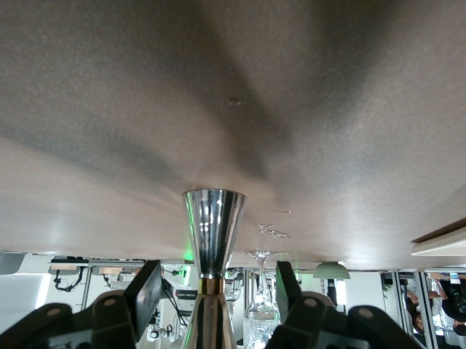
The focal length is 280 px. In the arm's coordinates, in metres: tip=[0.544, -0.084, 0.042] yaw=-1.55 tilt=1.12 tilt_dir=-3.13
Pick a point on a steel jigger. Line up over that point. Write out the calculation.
Steel jigger: pixel (212, 217)
Going straight down, the gripper lands at: (217, 284)
Error right in the picture ≈ -0.003 m
Error up in the picture ≈ 0.012 m
Picture right, in the arm's axes = (cos(yaw), sin(yaw)) = (cos(-1.55), sin(-1.55)) = (0.021, -1.000)
Picture up, in the arm's axes = (-sin(yaw), cos(yaw)) = (1.000, 0.021)
Move = error right × picture right + error up × picture up = -0.003 × (0.021, -1.000) + 0.012 × (1.000, 0.021) = (0.012, 0.003) m
New position = tip + move = (0.544, -0.084) + (0.012, 0.003) = (0.556, -0.081) m
Length of the move = √(0.012² + 0.003²) = 0.012 m
Lined up to begin with (within 0.02 m)? 0.012 < 0.02, so yes
